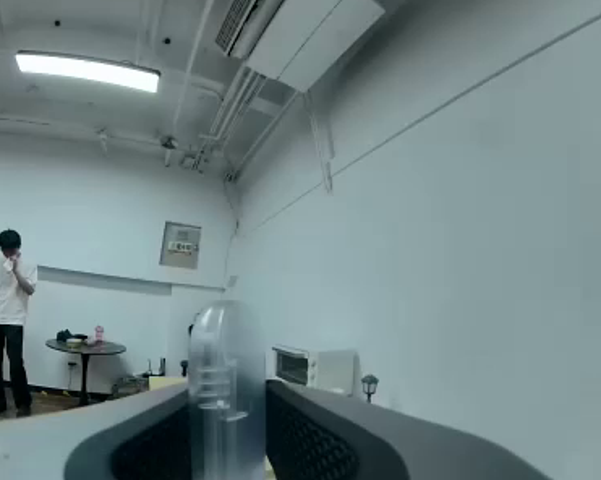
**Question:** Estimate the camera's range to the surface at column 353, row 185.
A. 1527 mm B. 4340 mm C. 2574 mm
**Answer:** A

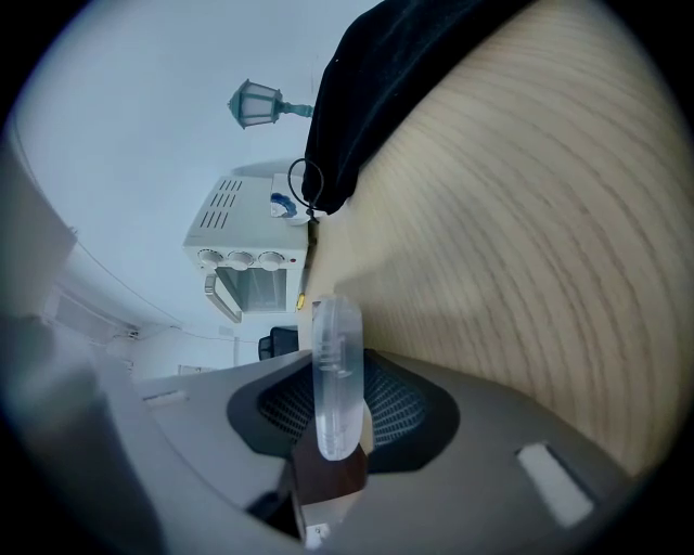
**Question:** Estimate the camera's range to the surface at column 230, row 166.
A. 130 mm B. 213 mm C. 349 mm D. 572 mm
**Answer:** C

